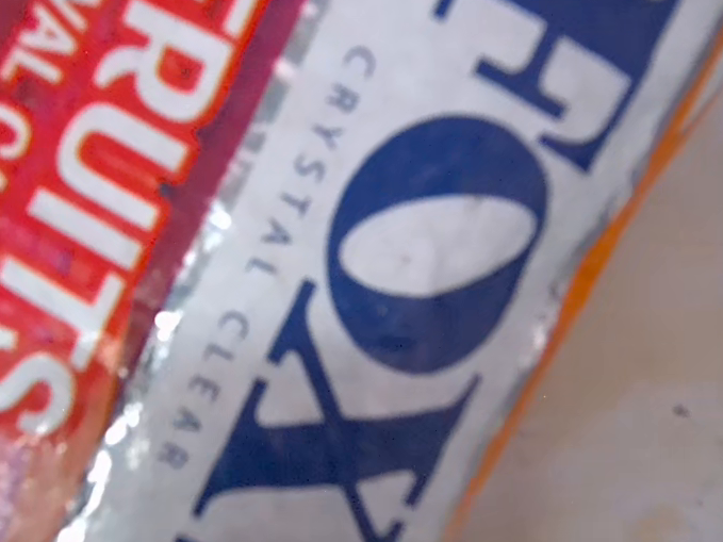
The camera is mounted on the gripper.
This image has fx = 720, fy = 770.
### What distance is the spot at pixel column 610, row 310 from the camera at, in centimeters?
~9.4 centimetres

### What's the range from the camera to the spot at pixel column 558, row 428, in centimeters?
~9.6 centimetres

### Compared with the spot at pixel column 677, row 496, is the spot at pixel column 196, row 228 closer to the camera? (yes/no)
yes

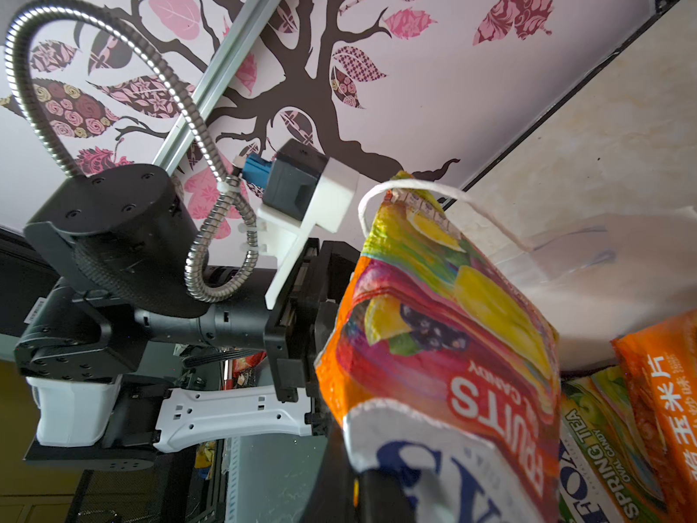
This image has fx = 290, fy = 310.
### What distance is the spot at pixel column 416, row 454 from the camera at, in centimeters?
~7.1 centimetres

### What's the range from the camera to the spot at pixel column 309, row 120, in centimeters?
~49.0 centimetres

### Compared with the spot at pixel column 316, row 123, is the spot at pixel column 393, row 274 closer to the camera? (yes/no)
yes

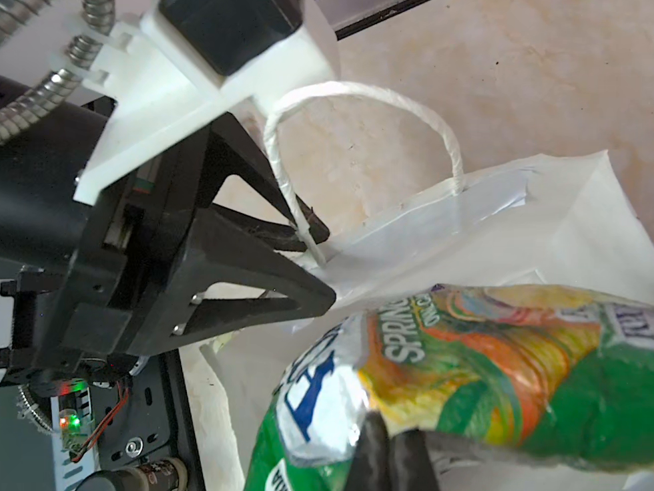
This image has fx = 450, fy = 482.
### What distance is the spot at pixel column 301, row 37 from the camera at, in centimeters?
~11.8 centimetres

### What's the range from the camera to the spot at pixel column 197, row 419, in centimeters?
~48.4 centimetres

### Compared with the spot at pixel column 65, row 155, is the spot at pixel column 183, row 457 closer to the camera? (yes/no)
no

